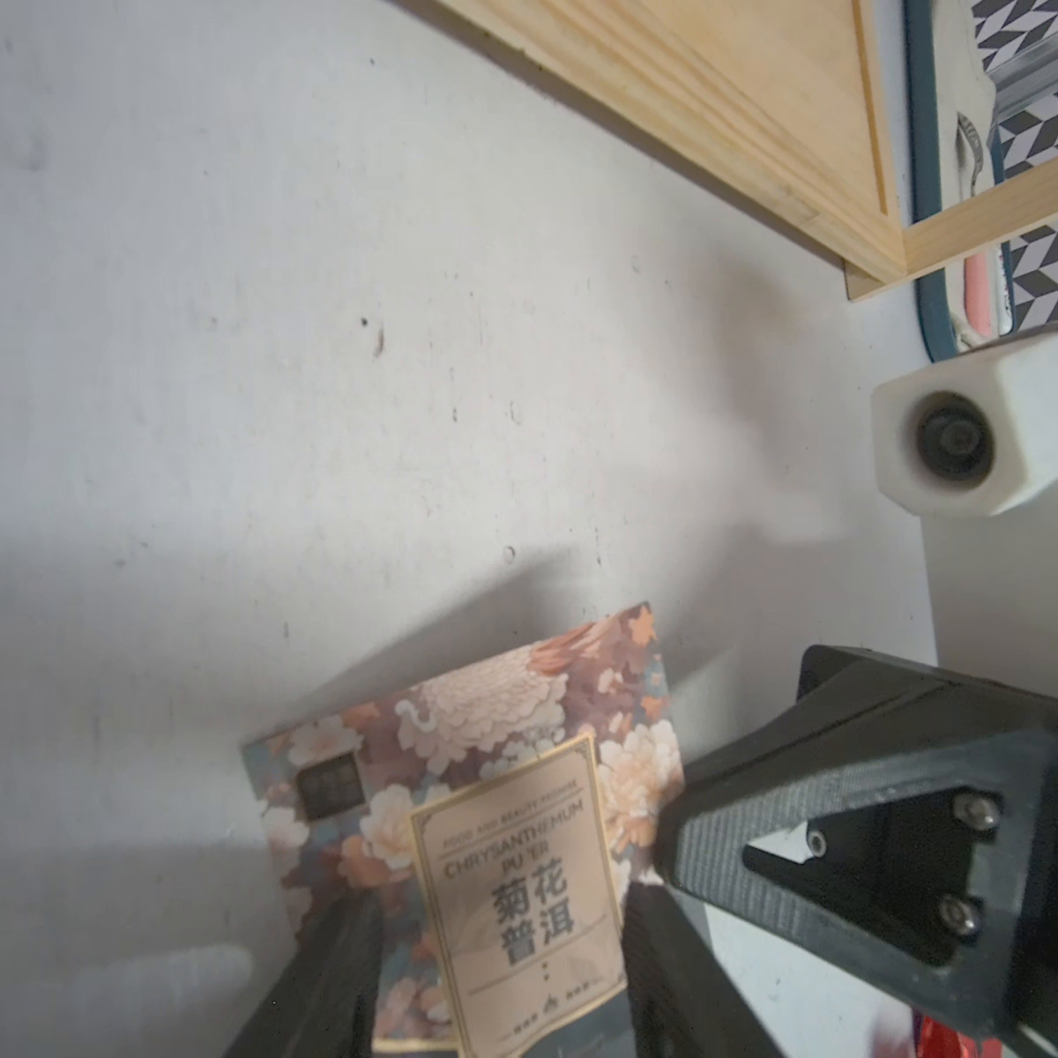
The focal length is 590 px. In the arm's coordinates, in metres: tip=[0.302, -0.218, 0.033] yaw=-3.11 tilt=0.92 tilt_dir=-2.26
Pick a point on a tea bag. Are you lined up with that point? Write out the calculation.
Tea bag: pixel (501, 825)
Going straight down, the gripper lands at: (432, 884)
Gap right in the image ≈ 0.014 m
Gap up in the image ≈ 0.008 m
Image right, in the arm's axes = (cos(yaw), sin(yaw)) = (cos(-3.11), sin(-3.11)) = (-1.000, -0.032)
Image up, in the arm's axes = (-sin(yaw), cos(yaw)) = (0.032, -1.000)
Move = gap right × image right + gap up × image up = 0.014 × (-1.000, -0.032) + 0.008 × (0.032, -1.000) = (-0.014, -0.008) m
New position = tip + move = (0.302, -0.218) + (-0.014, -0.008) = (0.288, -0.226) m
Length of the move = √((-0.014)² + (-0.008)²) = 0.016 m
Lined up (within 0.02 m)? 0.016 < 0.02, so yes
